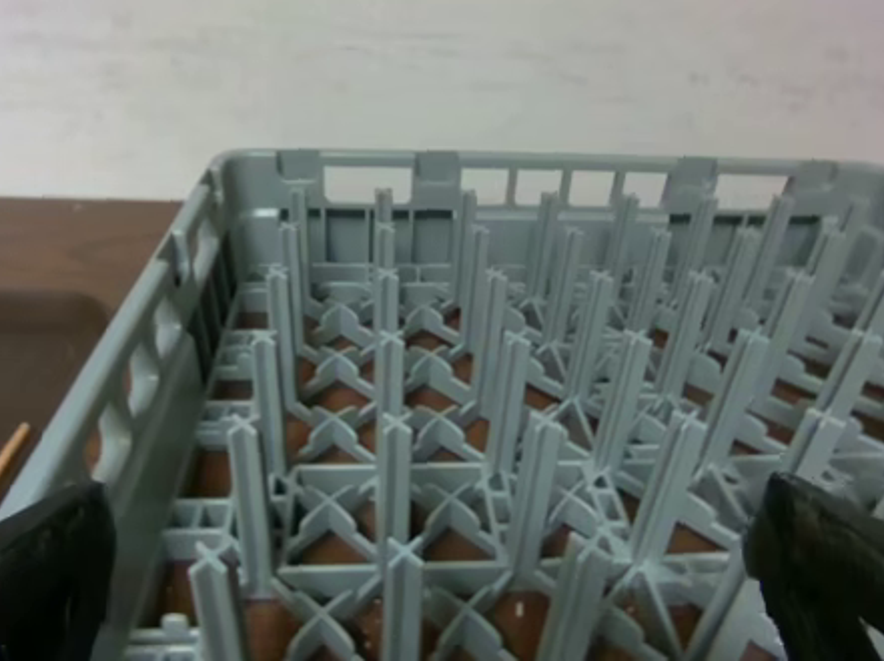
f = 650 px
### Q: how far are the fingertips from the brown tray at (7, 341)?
40.5 cm

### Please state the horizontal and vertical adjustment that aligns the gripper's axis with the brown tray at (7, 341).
left by 26.2 cm, then down by 12.3 cm

